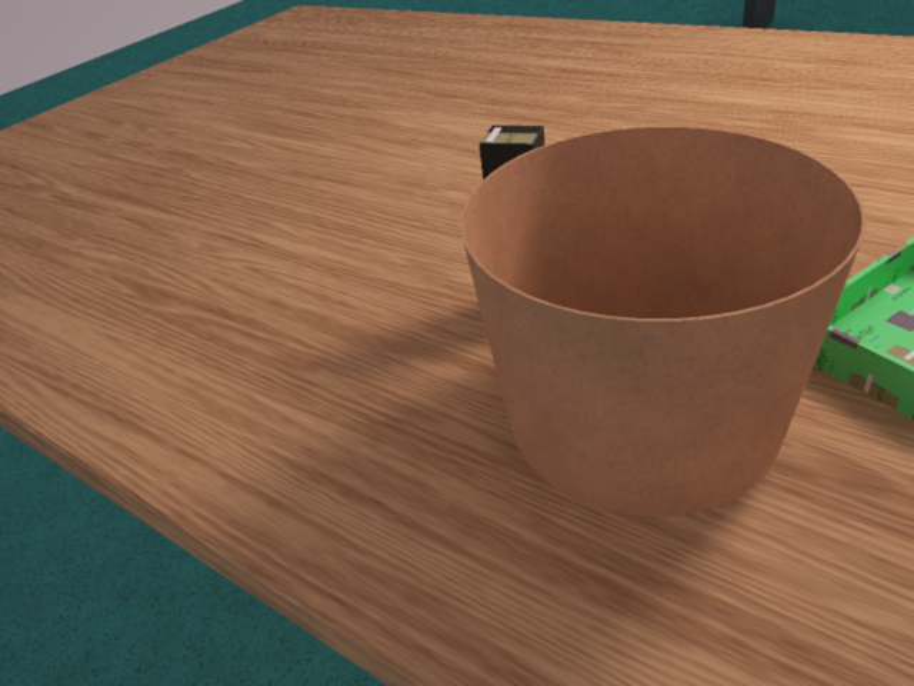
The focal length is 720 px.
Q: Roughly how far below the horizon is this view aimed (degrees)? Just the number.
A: 38
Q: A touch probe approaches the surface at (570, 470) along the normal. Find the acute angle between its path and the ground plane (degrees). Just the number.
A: 6
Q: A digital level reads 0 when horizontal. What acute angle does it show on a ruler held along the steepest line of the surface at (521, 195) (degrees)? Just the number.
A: 85
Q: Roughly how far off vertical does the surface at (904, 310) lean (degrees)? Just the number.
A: 90
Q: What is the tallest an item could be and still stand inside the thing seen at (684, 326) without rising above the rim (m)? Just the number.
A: 0.121
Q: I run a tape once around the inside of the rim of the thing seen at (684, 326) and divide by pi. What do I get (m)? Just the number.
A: 0.168
